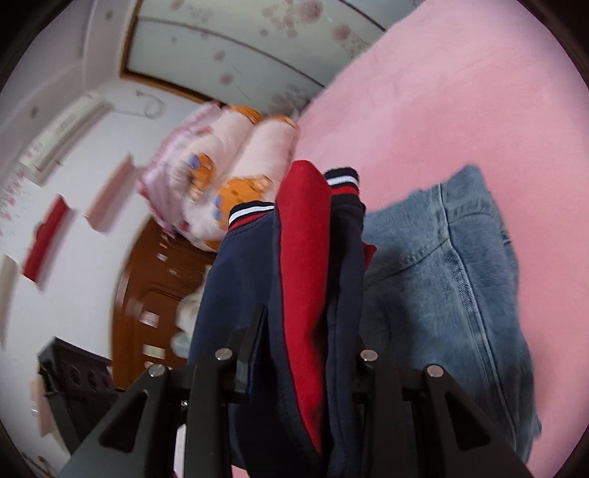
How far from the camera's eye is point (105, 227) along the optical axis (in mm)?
899

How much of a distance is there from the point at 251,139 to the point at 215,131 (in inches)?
6.21

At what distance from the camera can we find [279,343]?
86 millimetres

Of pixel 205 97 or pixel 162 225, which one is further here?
pixel 205 97

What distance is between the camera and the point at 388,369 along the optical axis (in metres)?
0.067

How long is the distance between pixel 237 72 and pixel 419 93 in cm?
170.4

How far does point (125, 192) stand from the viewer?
1.017 metres

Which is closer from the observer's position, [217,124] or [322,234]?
[322,234]

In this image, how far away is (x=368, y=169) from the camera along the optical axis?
35.0cm

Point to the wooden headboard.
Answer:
(151,294)

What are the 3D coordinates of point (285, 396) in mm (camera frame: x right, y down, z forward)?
(-4, 59, 79)

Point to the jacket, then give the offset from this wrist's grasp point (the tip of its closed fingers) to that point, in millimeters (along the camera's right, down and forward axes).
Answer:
(301, 264), offset (1, -32, -42)

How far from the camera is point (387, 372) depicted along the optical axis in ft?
0.215

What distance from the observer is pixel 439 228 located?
144 mm

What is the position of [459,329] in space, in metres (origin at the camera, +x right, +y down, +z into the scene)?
(0.099, 0.046, 0.104)

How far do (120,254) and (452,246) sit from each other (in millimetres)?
1283

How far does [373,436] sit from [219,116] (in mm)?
1164

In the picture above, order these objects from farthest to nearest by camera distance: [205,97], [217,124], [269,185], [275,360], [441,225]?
[205,97] > [217,124] > [269,185] > [441,225] > [275,360]

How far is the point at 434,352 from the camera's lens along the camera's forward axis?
0.118 metres
